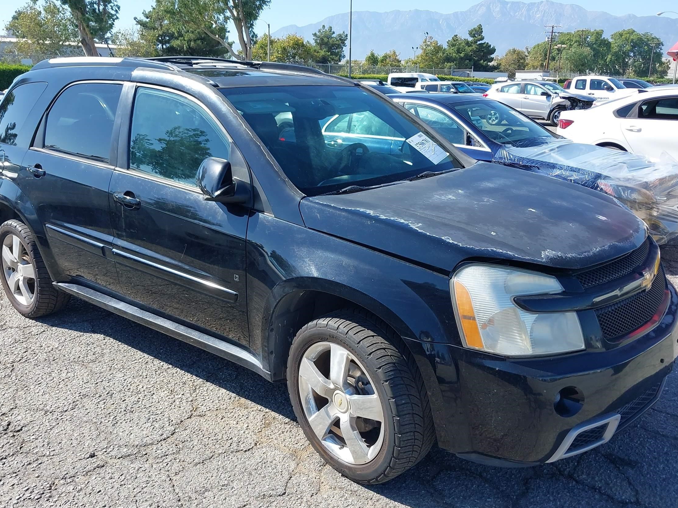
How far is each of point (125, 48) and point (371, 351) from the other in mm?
66831

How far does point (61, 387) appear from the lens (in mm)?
3672

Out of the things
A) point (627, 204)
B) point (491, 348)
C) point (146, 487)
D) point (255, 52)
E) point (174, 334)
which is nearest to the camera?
point (491, 348)

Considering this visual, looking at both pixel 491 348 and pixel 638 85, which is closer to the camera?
pixel 491 348

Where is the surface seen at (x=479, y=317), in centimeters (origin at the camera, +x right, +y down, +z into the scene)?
(53, 24, 236)

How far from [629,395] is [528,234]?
0.76 metres

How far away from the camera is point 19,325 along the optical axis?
15.0 feet

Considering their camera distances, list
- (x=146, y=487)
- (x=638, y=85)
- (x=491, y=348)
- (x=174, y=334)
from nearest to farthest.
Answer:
(x=491, y=348) → (x=146, y=487) → (x=174, y=334) → (x=638, y=85)

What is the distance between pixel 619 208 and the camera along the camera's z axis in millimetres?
3242

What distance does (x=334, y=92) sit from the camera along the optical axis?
12.6 feet

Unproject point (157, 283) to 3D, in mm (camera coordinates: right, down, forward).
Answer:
(-1016, 166, 3454)

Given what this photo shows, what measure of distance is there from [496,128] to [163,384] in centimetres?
467

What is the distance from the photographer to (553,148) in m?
6.49

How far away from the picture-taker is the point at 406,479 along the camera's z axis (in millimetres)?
2845

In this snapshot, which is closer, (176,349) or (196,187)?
(196,187)

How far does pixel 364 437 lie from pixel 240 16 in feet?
125

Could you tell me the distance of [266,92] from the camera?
349 centimetres

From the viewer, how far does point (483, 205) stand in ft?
9.57

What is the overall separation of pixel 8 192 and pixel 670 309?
4.20 m

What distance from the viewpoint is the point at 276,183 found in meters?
2.96

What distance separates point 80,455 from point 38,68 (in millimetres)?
2908

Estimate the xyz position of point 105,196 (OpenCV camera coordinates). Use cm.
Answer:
(-136, -33, 361)

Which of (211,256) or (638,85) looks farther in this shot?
(638,85)
